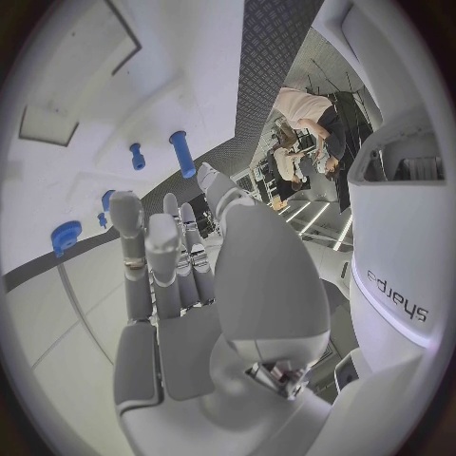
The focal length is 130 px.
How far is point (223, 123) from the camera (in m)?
0.166
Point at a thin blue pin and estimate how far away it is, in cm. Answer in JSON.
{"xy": [178, 140], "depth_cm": 12.5}
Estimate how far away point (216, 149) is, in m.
0.244
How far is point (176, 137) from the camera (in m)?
0.124
